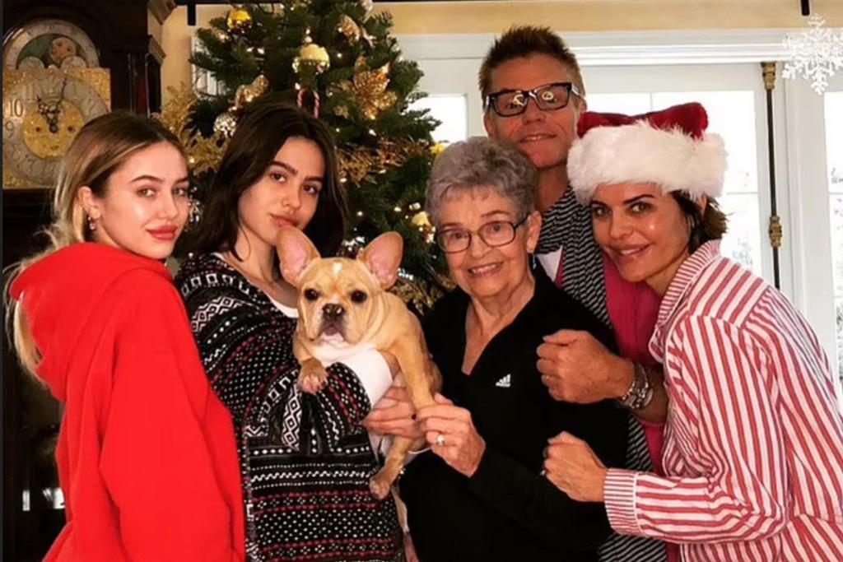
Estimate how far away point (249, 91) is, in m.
3.191
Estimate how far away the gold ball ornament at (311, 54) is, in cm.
317.6
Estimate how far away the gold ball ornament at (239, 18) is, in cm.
340.4
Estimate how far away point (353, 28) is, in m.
3.330
